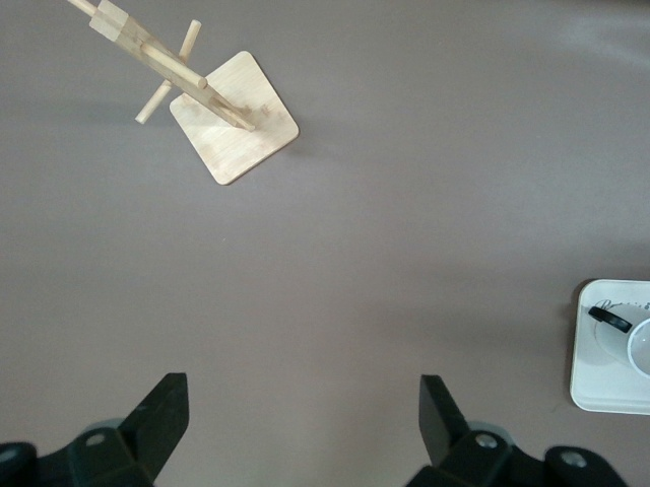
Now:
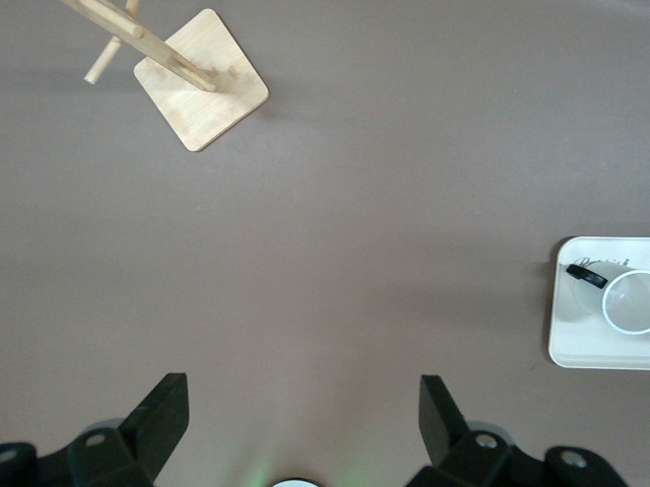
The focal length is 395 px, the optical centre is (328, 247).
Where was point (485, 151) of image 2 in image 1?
[509, 193]
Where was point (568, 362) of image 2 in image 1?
[590, 405]
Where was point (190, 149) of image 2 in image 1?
[219, 182]
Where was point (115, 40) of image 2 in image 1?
[166, 83]
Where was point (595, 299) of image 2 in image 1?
[619, 343]
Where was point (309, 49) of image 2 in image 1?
[339, 91]
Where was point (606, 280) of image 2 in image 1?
[631, 324]
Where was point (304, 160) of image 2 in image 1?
[330, 197]
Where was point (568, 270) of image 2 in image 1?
[590, 312]
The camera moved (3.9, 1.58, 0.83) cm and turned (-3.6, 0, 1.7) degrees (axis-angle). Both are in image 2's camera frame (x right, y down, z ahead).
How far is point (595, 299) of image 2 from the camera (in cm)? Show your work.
Same point in image 1: (619, 343)
Lens distortion: small
Without the rotation = (619, 343) rotated by (3.6, 0, -1.7) degrees = (618, 309)
Shift in x = 618 − 595 = 23 px
Pixels from centre = 618 − 328 = 290 px
Depth = (focal length × move right − pixels from centre × move ahead) / shift = (395 × 3.9 − 290 × 0.83) / 23 = (1540.5 − 240.7) / 23 = 1299.8 / 23 = 56.5 cm
